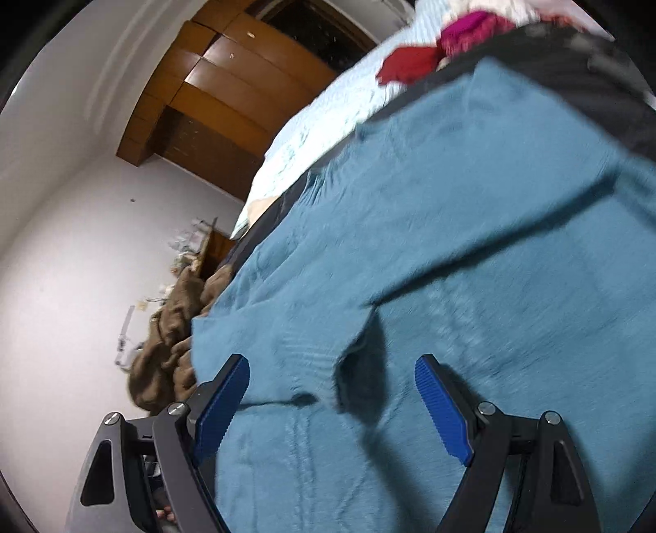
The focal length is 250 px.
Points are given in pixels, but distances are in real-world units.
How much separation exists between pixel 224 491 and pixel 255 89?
3.317 metres

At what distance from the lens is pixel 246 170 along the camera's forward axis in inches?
132.89

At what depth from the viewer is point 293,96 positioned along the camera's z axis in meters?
2.328

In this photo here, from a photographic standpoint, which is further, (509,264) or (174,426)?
(509,264)

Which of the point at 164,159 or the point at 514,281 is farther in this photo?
the point at 164,159

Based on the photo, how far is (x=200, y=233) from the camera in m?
2.664

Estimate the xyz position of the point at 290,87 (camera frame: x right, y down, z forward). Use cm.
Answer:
(-47.8, -235.0, 224.5)

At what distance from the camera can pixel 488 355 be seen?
0.297 ft

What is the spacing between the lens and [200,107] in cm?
216.7

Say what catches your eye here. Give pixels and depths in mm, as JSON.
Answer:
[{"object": "fleece", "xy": [168, 353], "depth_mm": 373}, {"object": "teal knitted sweater", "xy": [451, 230], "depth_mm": 127}, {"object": "pale bedspread", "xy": [328, 119], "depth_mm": 999}]

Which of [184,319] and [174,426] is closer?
[174,426]

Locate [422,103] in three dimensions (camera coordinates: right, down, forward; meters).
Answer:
(0.088, -0.179, 0.184)

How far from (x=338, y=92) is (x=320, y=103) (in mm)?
187

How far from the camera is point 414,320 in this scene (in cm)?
12.8

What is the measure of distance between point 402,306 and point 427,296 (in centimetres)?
1.7

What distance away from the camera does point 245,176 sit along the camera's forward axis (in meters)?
3.458

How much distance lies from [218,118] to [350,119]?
2543 mm

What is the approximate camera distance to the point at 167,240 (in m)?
2.382
